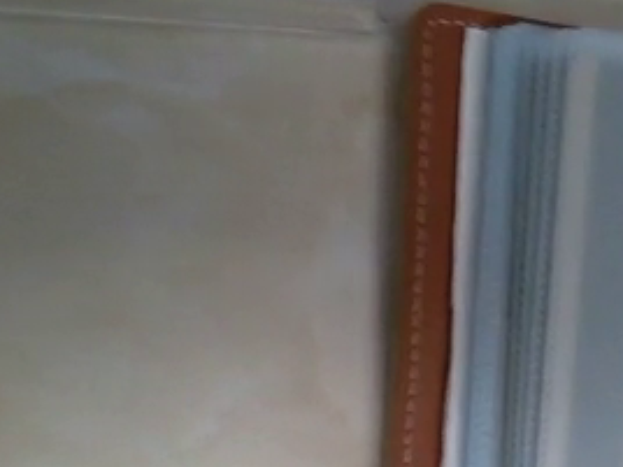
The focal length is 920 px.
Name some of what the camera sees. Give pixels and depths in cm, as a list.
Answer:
- leather cover (414, 296): 15.2 cm

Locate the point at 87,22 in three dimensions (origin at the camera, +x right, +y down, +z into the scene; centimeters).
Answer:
(-3.2, -3.0, 14.5)

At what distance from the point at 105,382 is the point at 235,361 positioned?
2.0 centimetres

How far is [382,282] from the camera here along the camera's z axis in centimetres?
15.8

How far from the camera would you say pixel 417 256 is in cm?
15.2

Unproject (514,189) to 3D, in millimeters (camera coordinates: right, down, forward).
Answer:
(34, -7, 152)

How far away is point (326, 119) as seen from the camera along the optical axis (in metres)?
0.155

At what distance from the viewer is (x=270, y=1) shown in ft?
0.498

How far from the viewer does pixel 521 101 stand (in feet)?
0.500

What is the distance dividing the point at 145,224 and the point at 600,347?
7.9 centimetres

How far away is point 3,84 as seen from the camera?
142mm

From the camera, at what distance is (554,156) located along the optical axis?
0.153 m

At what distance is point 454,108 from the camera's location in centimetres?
15.3
